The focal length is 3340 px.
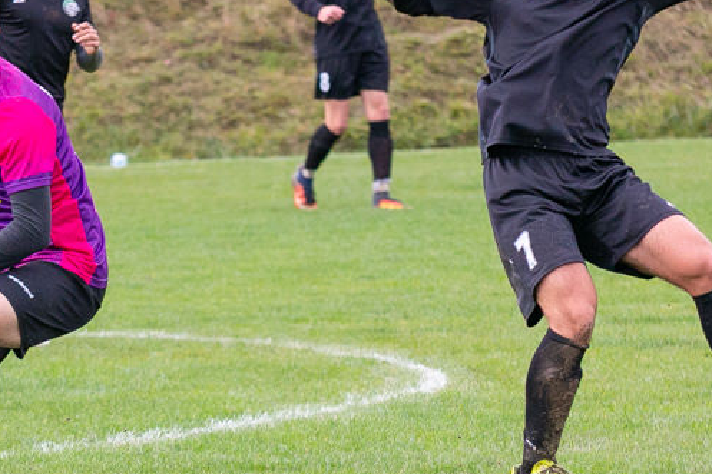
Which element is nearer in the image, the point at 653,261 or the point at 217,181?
the point at 653,261

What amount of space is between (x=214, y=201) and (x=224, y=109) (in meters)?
15.1

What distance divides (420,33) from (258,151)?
17.8 ft

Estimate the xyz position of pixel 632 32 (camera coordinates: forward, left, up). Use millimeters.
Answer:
(11232, -931, 690)

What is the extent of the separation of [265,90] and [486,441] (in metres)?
34.6

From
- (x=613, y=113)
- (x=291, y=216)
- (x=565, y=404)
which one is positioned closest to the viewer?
(x=565, y=404)

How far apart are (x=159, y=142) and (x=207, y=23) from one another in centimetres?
540

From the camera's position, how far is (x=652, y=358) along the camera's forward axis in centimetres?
1492

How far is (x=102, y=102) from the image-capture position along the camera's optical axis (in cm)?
4510

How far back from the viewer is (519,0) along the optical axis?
11132 mm

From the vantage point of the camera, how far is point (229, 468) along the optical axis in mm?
11205

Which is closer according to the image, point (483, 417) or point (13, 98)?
point (13, 98)

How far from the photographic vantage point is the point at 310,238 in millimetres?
24159

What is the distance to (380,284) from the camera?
65.3ft

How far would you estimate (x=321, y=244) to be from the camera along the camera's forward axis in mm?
23503

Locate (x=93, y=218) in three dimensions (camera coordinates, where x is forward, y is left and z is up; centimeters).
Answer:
(1109, 87, 6)

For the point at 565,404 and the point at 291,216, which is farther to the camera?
the point at 291,216

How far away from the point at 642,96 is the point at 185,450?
34.2 m

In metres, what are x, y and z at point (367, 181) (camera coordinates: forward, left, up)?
(33.00, -0.11, 0.55)

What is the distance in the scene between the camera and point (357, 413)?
42.7 feet

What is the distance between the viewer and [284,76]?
1856 inches

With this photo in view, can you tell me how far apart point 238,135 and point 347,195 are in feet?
46.8

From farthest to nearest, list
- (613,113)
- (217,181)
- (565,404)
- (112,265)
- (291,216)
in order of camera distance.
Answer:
(613,113) > (217,181) > (291,216) > (112,265) > (565,404)
